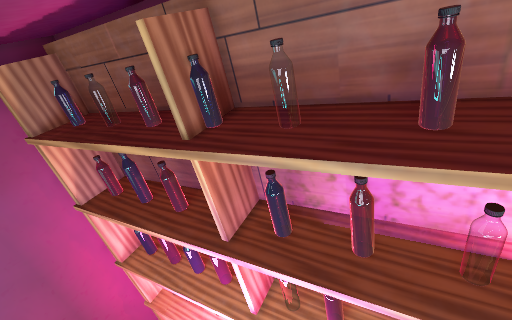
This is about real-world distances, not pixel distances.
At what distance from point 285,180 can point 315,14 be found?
0.590 metres

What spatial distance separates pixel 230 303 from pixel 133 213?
66.8 centimetres

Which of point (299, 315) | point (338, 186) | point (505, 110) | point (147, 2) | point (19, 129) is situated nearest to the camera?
point (505, 110)

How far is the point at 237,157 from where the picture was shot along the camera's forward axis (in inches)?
25.09

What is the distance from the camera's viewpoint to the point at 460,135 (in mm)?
494

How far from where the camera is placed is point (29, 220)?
149.9 cm

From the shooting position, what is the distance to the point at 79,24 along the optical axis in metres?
1.342

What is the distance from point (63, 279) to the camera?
1.671m

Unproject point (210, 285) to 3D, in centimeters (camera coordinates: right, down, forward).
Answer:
(-25.1, 69.2, 143.1)

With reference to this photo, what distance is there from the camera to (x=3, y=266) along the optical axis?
4.643 ft

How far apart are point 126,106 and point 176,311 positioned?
1.458 metres

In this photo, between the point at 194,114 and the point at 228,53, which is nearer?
the point at 194,114

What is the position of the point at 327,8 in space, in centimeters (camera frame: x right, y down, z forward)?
(18.2, -38.5, 65.9)

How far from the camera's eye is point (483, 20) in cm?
53.9

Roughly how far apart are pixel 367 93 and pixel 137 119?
36.33 inches

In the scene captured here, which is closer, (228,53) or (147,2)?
(228,53)

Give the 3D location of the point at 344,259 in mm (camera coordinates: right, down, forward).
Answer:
(280, 315, 820)

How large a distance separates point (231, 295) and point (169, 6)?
1323mm

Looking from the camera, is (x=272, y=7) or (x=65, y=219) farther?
(x=65, y=219)

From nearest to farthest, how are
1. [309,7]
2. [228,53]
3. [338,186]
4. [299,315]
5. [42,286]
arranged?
1. [309,7]
2. [228,53]
3. [338,186]
4. [299,315]
5. [42,286]

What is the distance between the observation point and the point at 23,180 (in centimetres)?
146.2

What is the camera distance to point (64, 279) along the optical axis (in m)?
1.676

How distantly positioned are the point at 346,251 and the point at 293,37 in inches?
26.79
